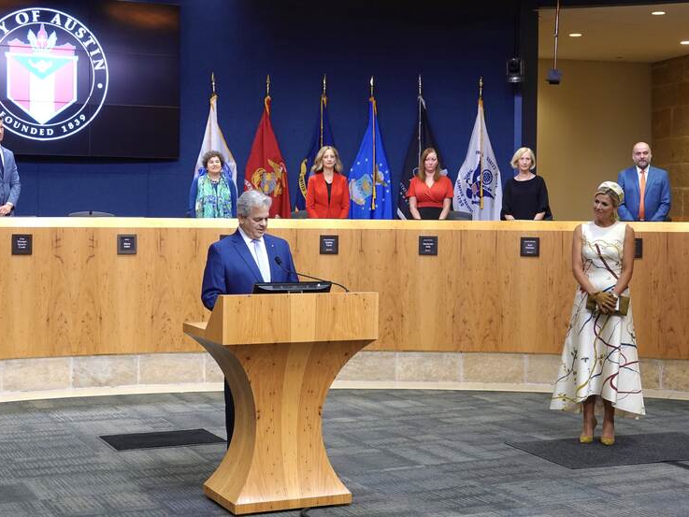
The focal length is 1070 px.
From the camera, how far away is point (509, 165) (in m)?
11.9

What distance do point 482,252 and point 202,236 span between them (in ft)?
7.03

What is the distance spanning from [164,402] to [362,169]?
4.78 metres

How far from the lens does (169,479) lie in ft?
16.8

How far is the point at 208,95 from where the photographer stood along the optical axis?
36.8 ft

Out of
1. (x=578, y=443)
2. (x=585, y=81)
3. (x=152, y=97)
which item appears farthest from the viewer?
(x=585, y=81)

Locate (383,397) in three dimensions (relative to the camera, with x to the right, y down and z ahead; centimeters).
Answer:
(28, 101, 773)

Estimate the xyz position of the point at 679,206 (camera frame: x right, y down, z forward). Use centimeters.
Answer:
(466, -73, 1492)

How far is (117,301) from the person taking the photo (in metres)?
7.70

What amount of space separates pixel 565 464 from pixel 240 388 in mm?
1874

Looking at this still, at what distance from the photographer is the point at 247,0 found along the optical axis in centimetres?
1131

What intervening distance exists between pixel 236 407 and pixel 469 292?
3.76m

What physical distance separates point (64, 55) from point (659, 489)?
7.52m

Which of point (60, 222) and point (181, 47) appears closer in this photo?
point (60, 222)

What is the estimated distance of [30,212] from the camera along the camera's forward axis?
1062 centimetres

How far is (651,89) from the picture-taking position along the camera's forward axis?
16017mm

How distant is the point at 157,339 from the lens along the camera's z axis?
786 centimetres

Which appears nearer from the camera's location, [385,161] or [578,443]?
[578,443]

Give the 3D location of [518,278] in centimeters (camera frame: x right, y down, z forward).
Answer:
(133, 15, 821)

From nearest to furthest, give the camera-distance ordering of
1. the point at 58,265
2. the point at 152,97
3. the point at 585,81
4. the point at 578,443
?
the point at 578,443
the point at 58,265
the point at 152,97
the point at 585,81

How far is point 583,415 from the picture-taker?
20.5 ft

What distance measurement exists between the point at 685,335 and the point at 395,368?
2185 mm

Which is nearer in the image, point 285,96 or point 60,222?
point 60,222
